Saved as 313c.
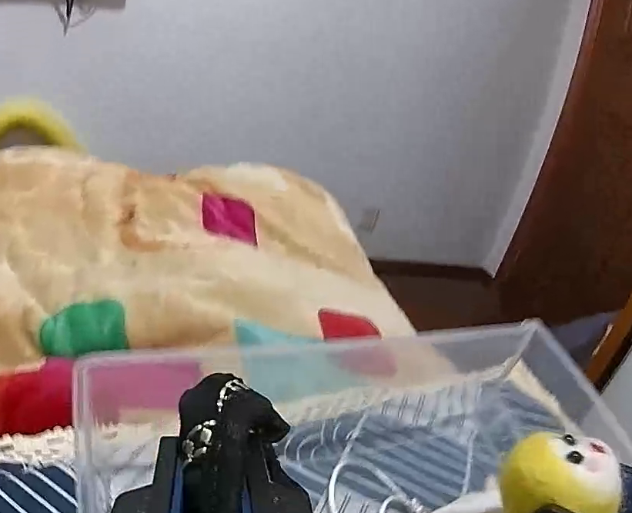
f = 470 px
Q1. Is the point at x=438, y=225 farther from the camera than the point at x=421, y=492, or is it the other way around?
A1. The more distant is the point at x=438, y=225.

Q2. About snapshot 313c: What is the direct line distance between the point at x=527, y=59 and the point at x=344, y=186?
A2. It's about 3.6 feet.

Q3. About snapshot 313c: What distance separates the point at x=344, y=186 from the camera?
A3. Estimated at 5.8 feet.

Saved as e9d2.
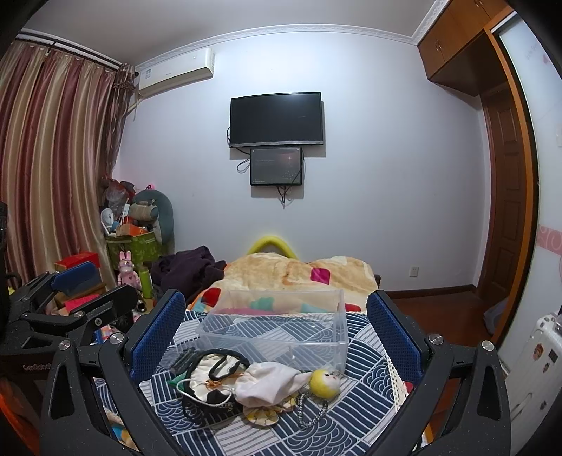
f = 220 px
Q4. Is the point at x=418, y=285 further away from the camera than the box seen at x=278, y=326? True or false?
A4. True.

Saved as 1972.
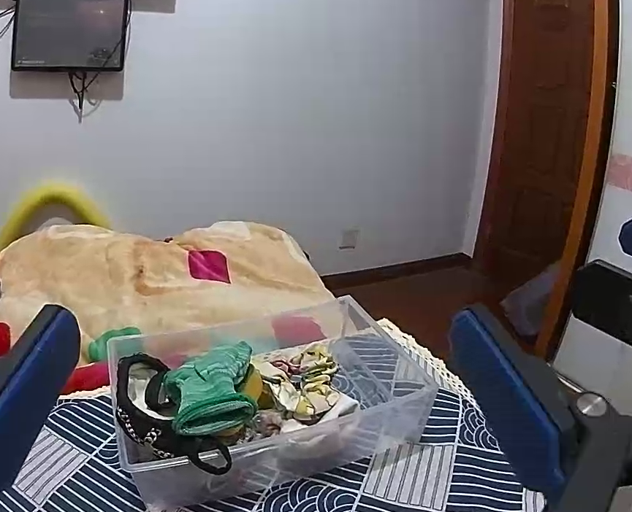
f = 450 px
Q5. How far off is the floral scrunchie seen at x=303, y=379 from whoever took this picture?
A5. That's 1.3 feet.

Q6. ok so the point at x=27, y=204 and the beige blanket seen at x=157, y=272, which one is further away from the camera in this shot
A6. The point at x=27, y=204, I'd say.

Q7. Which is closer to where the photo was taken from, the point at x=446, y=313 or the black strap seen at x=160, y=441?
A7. It looks like the black strap seen at x=160, y=441 is nearer.

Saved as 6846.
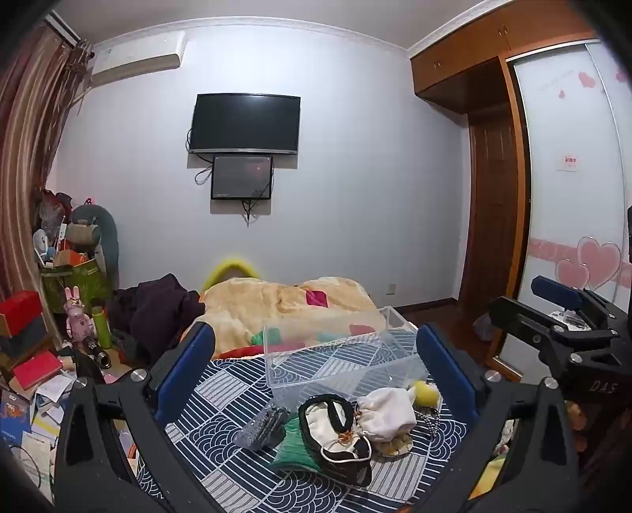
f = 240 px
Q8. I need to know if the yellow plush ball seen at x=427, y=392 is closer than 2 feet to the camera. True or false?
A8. True.

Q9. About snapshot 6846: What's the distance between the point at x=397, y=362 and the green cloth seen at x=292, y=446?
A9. I get 0.6 feet.

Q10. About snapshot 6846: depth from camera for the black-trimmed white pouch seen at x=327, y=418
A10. Looks like 0.8 feet.

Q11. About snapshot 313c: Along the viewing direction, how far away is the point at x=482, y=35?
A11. Depth: 5.6 feet.

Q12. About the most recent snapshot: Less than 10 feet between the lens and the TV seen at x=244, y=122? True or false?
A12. True.

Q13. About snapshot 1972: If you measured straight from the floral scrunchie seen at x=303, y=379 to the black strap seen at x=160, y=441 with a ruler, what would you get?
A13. It comes to 0.5 feet.

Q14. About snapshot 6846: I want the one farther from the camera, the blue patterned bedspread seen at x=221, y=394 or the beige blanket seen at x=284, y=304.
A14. The beige blanket is deeper.

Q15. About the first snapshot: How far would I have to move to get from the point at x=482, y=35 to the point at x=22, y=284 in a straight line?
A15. ~6.1 feet

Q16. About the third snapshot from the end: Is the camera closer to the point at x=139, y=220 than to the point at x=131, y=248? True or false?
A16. False.

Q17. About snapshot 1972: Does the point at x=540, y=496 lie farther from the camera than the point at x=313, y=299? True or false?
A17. False.

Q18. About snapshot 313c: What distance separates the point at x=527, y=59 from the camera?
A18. It's roughly 6.1 feet from the lens.

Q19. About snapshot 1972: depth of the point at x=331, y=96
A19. The depth is 5.9 feet.

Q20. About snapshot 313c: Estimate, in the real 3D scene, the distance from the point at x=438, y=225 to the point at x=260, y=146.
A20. The distance is about 3.1 feet.

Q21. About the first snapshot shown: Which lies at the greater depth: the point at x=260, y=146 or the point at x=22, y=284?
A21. It's the point at x=260, y=146.

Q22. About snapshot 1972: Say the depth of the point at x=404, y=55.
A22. Looks like 6.3 feet.

